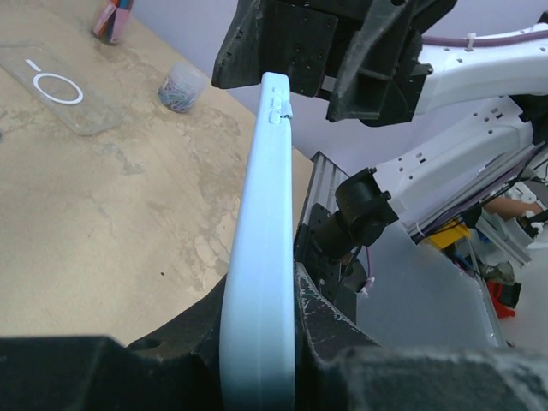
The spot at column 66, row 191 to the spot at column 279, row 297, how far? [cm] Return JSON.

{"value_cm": 39.0}

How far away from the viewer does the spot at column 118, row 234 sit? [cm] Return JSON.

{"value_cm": 39.5}

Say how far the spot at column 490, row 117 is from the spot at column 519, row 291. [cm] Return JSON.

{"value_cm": 281.4}

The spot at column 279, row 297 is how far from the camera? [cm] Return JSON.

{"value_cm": 6.5}

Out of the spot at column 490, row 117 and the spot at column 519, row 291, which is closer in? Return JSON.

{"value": "spot at column 490, row 117"}

